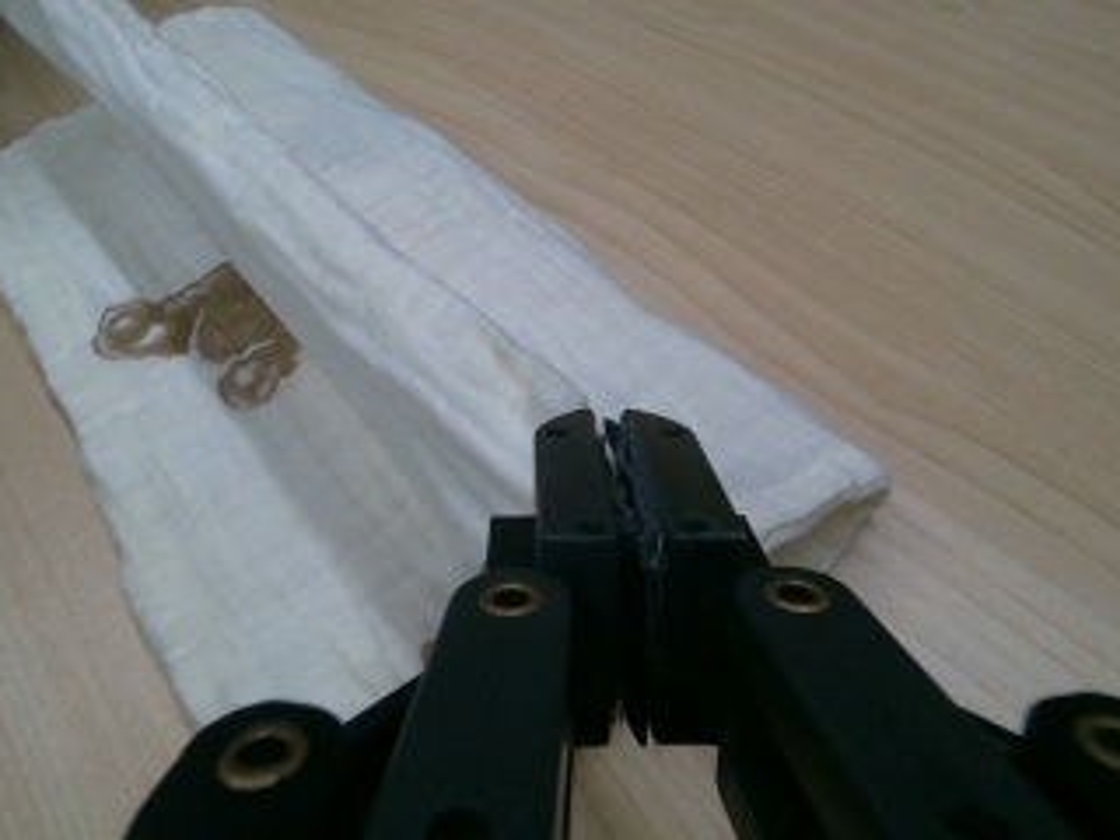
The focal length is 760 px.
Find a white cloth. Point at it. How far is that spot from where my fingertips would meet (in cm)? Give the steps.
Where the fingertips would meet: at (605, 464), depth ≈ 11.2 cm
White cloth: at (302, 509), depth ≈ 18.4 cm
Forward = object depth - fingertip depth = 18.4 - 11.2 = 7.2 cm
Right of the fingertips ≈ -6.7 cm
Down from the fingertips ≈ 1.5 cm
Total distance = sqrt(forward^2 + right^2 + down^2) = sqrt(7.2^2 + (-6.7)^2 + 1.5^2) = 9.9 cm
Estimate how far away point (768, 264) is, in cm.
22.0
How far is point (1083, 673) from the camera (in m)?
0.15
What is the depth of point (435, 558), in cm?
17.4
